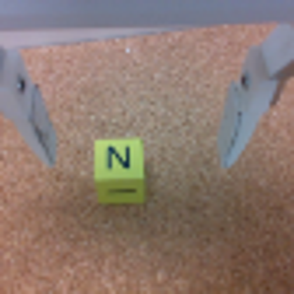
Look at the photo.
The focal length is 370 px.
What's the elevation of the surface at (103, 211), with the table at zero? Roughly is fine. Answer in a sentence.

Its height is 0 mm.

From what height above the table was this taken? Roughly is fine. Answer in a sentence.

It's 242 mm up.

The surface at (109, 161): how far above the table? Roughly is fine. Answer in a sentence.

It's 36 mm up.

